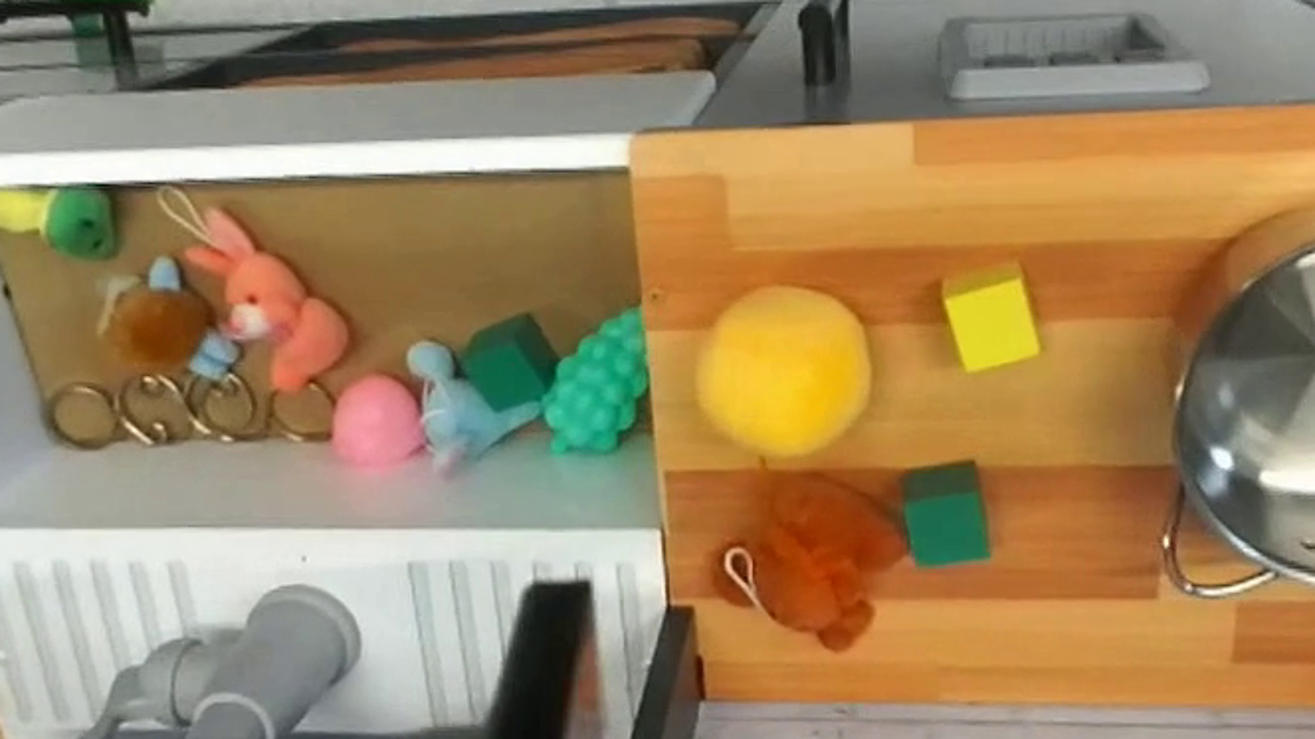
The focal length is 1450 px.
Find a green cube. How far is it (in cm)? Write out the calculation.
Pixel: (939, 490)
Edge pixels: (938, 467), (951, 563)
Size in the image = √((951 - 938)² + (563 - 467)²) = 97 px
True size ≈ 3.8 cm
Depth = focal length × true size / size in the image = 1450 × 3.8 / 97 = 56.8 cm
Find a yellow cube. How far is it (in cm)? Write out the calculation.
Pixel: (983, 292)
Edge pixels: (978, 269), (1002, 363)
Size in the image = √((1002 - 978)² + (363 - 269)²) = 97 px
True size ≈ 3.5 cm
Depth = focal length × true size / size in the image = 1450 × 3.5 / 97 = 52.3 cm
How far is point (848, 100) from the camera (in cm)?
60.8
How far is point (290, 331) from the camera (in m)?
0.668
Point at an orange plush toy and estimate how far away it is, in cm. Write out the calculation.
Pixel: (791, 569)
Edge pixels: (777, 621), (847, 485)
Size in the image = √((847 - 777)² + (621 - 485)²) = 153 px
True size ≈ 6.2 cm
Depth = focal length × true size / size in the image = 1450 × 6.2 / 153 = 58.8 cm
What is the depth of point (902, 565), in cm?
60.3
